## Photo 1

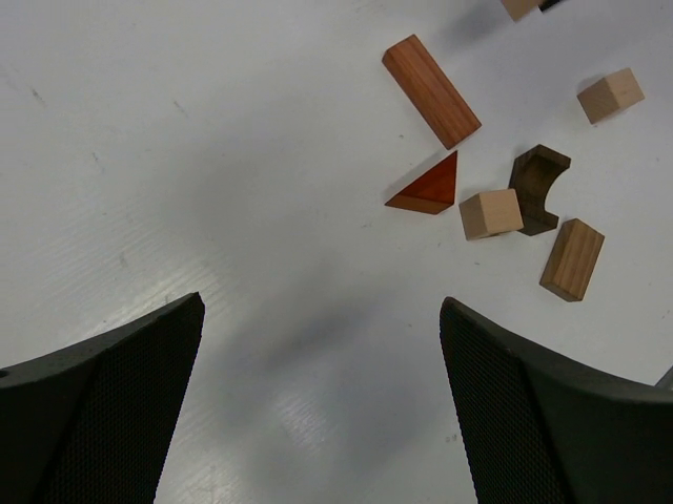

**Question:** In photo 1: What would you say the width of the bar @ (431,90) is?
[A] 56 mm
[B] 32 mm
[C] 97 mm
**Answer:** [B] 32 mm

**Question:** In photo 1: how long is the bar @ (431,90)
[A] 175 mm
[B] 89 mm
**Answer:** [B] 89 mm

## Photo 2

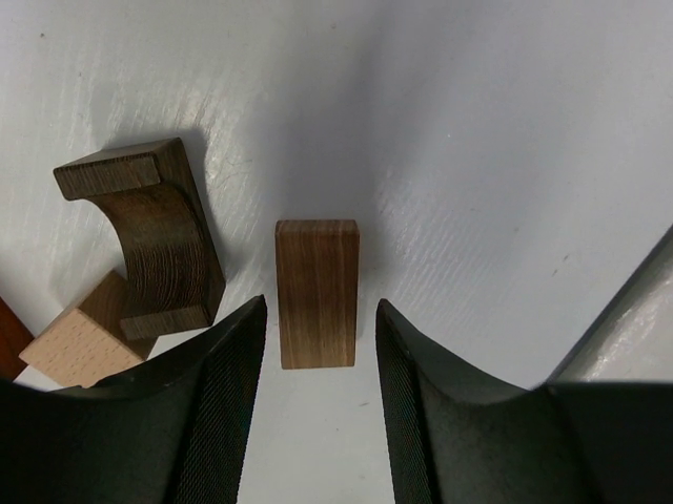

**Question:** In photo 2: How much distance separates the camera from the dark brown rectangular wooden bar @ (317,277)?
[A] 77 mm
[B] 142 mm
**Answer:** [B] 142 mm

